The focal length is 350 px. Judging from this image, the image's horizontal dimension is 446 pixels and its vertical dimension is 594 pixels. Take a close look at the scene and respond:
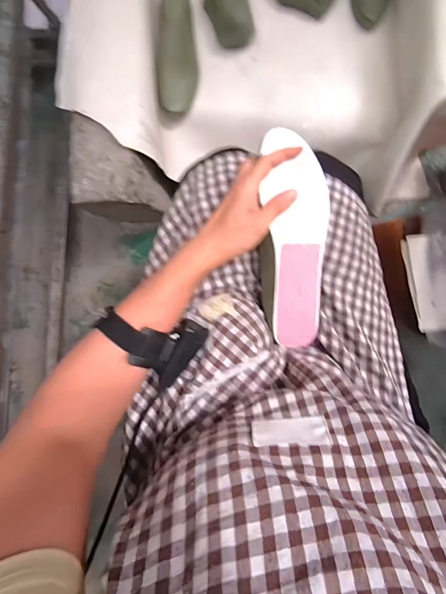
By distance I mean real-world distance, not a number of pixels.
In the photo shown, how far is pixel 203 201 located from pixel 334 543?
1.123 feet

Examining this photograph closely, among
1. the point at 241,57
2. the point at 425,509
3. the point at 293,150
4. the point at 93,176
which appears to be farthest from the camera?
the point at 241,57

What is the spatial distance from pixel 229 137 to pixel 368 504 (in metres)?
0.655

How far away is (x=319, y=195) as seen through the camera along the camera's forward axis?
381 mm

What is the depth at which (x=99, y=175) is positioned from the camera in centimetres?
58.0

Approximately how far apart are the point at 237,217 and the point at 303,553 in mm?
260

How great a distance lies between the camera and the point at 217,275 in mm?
433

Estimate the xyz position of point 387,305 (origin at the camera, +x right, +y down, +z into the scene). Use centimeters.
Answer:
(22.7, 0.7, 46.5)

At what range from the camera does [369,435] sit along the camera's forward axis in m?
0.279

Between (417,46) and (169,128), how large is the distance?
515mm

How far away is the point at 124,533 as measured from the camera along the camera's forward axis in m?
0.263

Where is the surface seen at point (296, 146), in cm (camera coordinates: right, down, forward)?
(8.5, -17.5, 36.4)

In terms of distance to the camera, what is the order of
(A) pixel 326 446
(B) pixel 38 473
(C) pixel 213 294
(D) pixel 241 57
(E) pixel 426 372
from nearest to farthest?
(A) pixel 326 446 → (B) pixel 38 473 → (C) pixel 213 294 → (D) pixel 241 57 → (E) pixel 426 372

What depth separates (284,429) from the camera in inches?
11.52

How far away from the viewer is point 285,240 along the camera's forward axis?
1.267ft

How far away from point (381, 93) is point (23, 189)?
857mm

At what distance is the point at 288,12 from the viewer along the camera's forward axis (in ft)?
2.040

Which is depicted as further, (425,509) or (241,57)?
(241,57)

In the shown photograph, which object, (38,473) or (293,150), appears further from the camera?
(293,150)

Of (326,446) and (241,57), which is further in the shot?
(241,57)

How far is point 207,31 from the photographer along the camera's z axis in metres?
0.630

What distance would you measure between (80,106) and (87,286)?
1.602 ft

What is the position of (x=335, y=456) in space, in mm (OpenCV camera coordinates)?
(85, 111, 274)
